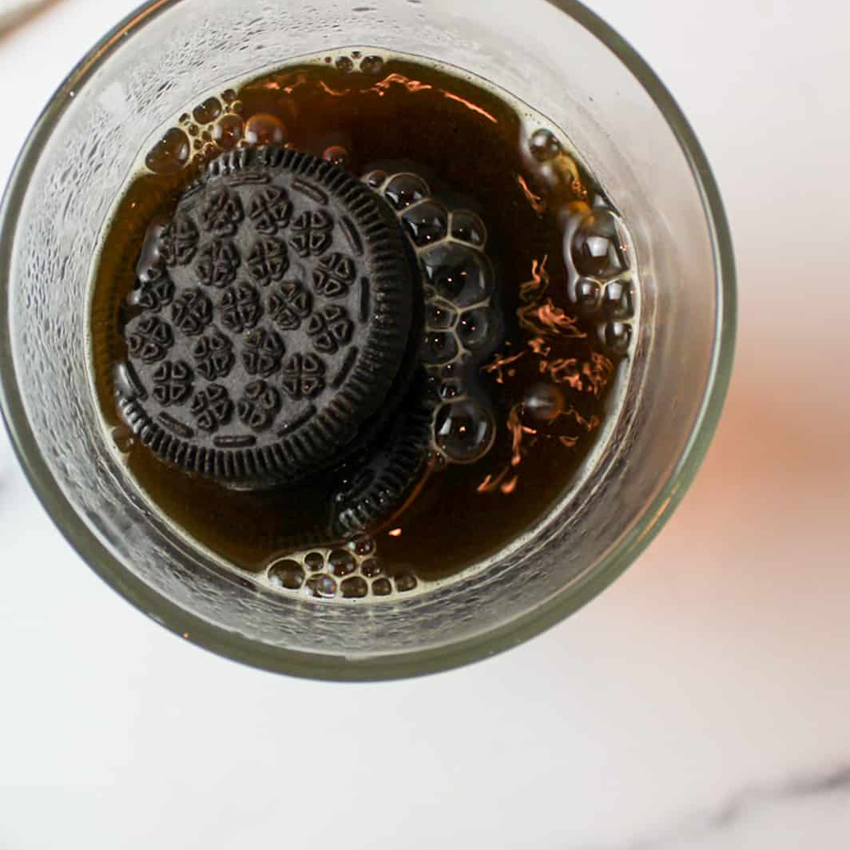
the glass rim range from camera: 23.9 centimeters.
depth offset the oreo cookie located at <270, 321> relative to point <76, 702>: -5.2 centimeters.
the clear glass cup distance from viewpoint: 26.6 centimeters.
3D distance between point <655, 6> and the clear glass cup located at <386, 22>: 4.9 centimeters.
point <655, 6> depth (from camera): 29.4 centimeters.
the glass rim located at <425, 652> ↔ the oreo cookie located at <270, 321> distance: 4.4 centimeters.
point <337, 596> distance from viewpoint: 26.4 centimeters.
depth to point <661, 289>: 26.2 centimeters.
